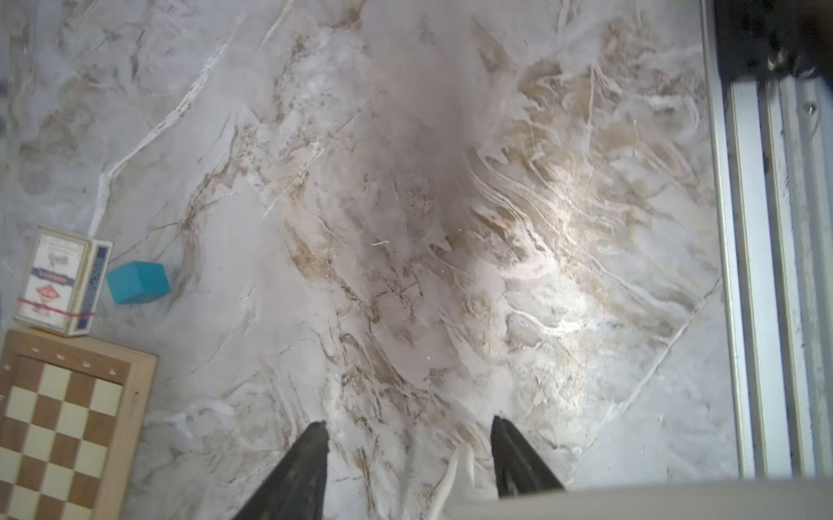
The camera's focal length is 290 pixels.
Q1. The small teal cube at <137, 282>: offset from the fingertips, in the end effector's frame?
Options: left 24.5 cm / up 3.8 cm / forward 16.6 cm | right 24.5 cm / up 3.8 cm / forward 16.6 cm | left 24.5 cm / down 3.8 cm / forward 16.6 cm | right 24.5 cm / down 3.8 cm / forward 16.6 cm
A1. left 24.5 cm / down 3.8 cm / forward 16.6 cm

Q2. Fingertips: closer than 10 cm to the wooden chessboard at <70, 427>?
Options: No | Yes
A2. No

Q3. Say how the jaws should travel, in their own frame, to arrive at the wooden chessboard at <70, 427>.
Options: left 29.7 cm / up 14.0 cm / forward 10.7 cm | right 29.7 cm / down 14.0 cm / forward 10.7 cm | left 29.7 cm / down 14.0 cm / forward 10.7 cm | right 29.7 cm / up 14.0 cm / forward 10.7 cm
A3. left 29.7 cm / down 14.0 cm / forward 10.7 cm

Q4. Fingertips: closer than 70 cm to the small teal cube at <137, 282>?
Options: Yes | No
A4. Yes

